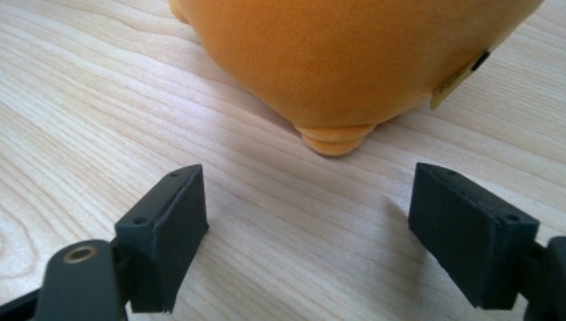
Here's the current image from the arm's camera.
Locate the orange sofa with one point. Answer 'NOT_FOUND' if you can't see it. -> NOT_FOUND
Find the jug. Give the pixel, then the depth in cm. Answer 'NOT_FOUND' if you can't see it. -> NOT_FOUND
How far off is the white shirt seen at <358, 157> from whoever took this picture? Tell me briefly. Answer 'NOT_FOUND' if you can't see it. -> NOT_FOUND
